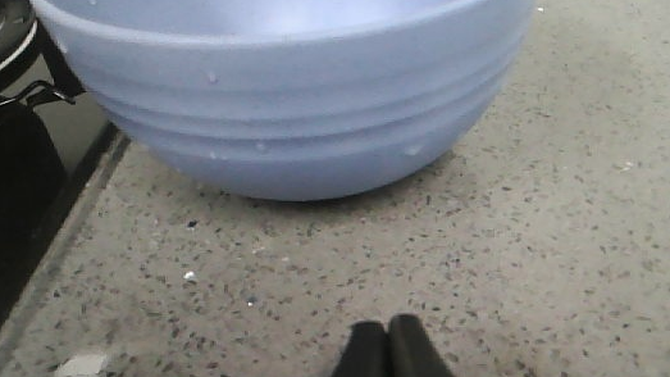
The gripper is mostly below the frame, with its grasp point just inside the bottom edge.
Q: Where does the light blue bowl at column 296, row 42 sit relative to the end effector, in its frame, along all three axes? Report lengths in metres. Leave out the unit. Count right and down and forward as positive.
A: [-0.019, -0.055, 0.034]
